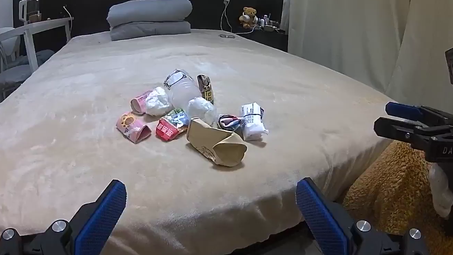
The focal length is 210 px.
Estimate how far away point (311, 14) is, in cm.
171.5
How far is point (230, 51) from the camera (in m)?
0.981
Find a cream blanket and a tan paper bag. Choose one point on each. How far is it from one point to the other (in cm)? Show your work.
Cream blanket: at (45, 152), depth ≈ 27.8 cm
Tan paper bag: at (223, 148), depth ≈ 30.7 cm
Difference across the image ≈ 30.0 cm
Depth difference = 30.7 - 27.8 = 2.9 cm
Total distance = sqrt(difference across the image^2 + depth difference^2) = sqrt(30.0^2 + 2.9^2) = 30.1 cm
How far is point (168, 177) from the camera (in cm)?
28.9
